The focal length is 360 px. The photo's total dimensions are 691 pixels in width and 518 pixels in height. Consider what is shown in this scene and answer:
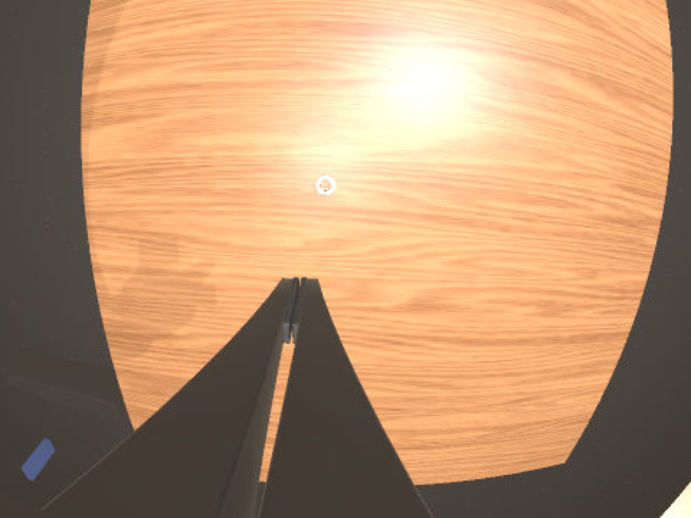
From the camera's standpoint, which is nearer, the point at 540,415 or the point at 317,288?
the point at 317,288

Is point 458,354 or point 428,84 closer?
point 428,84

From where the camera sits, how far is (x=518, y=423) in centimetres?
50.9

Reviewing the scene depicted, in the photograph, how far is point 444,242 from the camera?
404 millimetres

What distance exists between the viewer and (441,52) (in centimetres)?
33.6

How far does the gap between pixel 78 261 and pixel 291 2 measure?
1.30 m

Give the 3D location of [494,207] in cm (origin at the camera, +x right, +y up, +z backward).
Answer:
(17.7, 6.0, -39.3)

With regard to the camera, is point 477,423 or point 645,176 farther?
point 477,423

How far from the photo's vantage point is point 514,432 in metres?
0.52

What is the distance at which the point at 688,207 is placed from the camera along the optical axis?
114.2cm

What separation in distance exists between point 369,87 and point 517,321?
0.35m

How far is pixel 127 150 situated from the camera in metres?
0.35

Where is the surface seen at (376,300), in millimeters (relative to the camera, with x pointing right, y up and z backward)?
(37, -49, -423)

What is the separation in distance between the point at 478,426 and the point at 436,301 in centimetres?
25.2

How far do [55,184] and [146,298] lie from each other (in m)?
1.08

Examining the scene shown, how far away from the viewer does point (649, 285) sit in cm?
125.3

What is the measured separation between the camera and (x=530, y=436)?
0.52 metres

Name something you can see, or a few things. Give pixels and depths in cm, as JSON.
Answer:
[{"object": "nut", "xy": [320, 189], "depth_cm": 36.9}]
